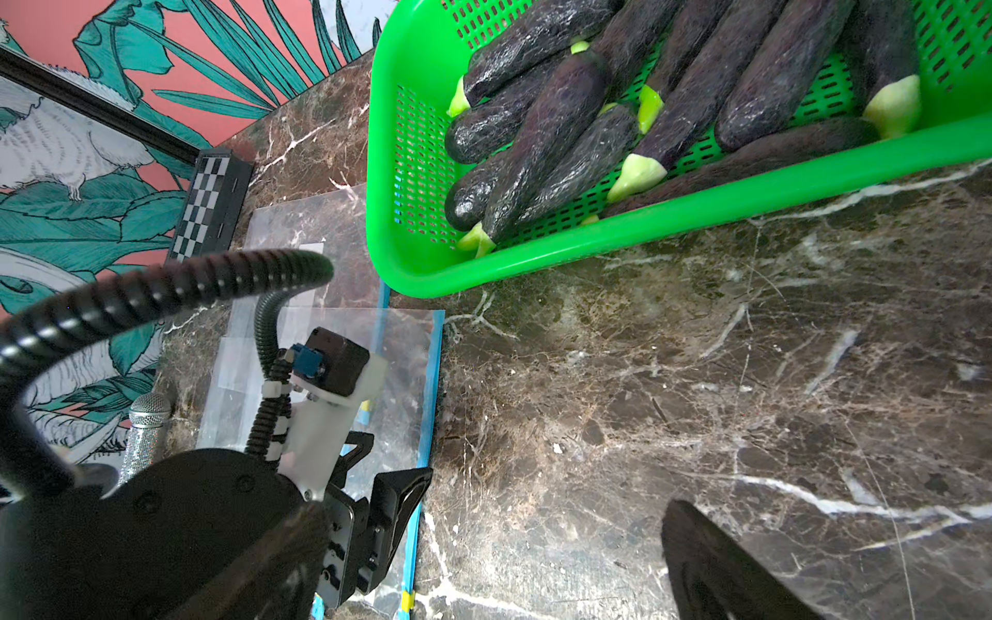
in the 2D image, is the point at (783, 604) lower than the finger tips Yes.
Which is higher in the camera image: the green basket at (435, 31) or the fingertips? The green basket at (435, 31) is higher in the camera image.
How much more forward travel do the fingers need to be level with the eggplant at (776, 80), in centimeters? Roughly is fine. 18cm forward.
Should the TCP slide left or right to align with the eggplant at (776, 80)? Right.
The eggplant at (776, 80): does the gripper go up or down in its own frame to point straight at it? Move the gripper up.
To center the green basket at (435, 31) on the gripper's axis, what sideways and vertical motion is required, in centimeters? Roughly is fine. The gripper should go 5cm left and 16cm up.
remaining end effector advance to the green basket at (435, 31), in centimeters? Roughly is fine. It's 32cm.
